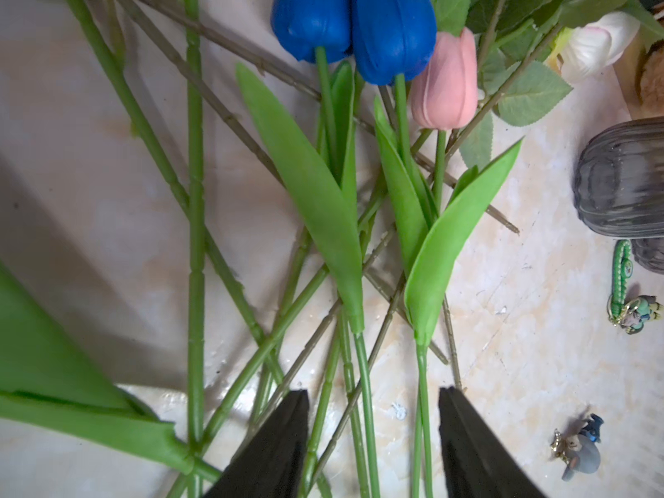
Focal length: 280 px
[request] I'd like to know the vertical offset, gripper frame, from my fingers' line to the pink tulip at column 444, row 94. Use cm.
[reply] 8.8 up
[request] What's the spacing between the jaw tips and the stem at column 328, row 106 in cm?
[reply] 11.4
[request] Which way must you shift to be aligned with the pink tulip at column 444, row 94: left or right?
[reply] right
